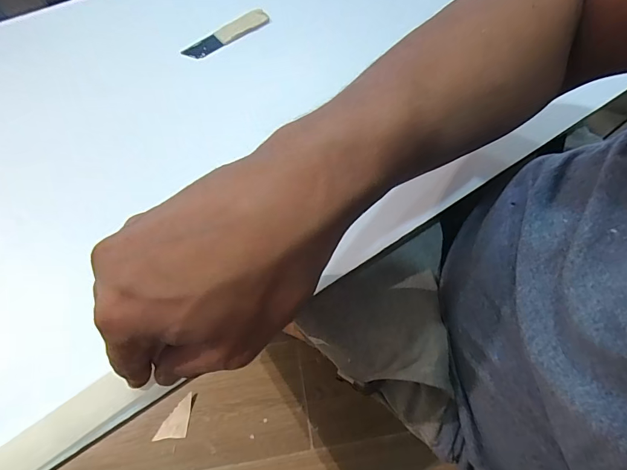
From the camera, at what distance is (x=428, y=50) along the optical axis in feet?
0.647

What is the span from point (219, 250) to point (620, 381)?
0.664 ft

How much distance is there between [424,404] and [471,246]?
16.2 cm

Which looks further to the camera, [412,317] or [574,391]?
[412,317]

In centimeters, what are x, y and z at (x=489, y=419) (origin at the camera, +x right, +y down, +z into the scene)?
(15.0, 15.8, 31.1)

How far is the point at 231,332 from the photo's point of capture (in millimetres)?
151

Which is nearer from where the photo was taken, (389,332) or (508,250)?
(508,250)

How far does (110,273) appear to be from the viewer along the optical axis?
0.151 m

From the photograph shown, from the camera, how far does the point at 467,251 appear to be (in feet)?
1.109

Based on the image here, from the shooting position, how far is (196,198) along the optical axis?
0.157m

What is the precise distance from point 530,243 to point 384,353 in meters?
0.152

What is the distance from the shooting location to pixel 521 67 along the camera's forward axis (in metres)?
0.210

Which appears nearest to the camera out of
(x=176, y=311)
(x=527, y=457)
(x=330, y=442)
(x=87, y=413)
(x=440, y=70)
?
(x=176, y=311)

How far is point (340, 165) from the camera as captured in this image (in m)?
0.150

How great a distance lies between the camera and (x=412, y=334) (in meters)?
0.328

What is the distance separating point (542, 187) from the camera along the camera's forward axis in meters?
0.302

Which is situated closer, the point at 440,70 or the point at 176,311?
the point at 176,311

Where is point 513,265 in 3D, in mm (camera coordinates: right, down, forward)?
(156, 25, 291)

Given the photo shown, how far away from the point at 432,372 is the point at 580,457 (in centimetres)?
13.3

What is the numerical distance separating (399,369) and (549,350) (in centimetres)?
13.7

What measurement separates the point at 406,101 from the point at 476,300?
8.12 inches

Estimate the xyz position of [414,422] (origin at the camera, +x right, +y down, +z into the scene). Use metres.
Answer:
(0.105, 0.196, 0.376)

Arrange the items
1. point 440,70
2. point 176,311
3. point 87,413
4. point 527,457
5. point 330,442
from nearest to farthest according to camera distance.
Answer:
point 176,311 → point 440,70 → point 87,413 → point 527,457 → point 330,442
